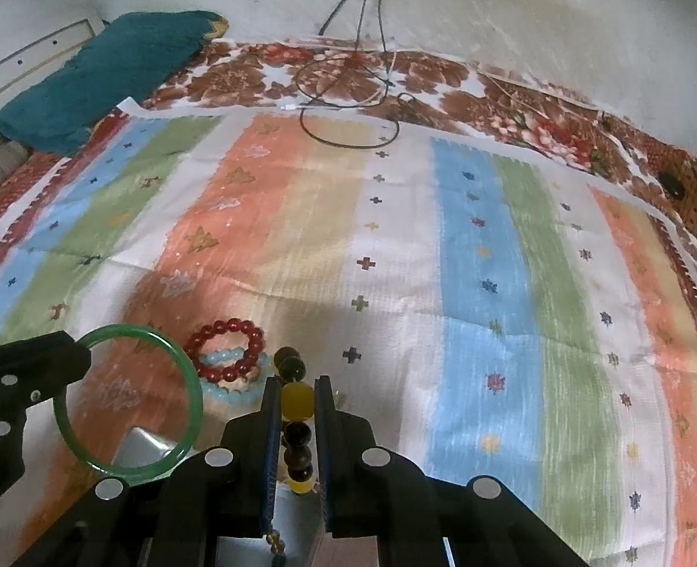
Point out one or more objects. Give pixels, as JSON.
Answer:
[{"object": "black-and-yellow round-bead bracelet", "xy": [295, 394]}]

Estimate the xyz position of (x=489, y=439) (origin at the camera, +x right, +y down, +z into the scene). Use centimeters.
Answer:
(12.6, 13.1, 27.1)

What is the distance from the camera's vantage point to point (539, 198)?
1.704ft

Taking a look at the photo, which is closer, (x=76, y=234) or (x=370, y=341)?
(x=370, y=341)

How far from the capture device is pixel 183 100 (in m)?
0.65

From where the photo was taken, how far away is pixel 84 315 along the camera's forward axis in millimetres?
302

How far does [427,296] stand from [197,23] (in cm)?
96.5

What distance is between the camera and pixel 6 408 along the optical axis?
0.07m

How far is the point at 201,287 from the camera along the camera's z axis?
13.53 inches

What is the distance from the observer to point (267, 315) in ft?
1.09

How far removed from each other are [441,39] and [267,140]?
23.19 inches

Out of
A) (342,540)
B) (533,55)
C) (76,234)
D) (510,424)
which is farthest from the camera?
(533,55)

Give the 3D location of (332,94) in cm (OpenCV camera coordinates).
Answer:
(-2.3, -39.3, 66.8)

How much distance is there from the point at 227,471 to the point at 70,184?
0.63 meters

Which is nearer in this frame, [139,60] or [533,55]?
[139,60]

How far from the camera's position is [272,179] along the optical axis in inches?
18.49

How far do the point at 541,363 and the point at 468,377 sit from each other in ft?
0.30

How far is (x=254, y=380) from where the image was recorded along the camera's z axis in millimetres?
287
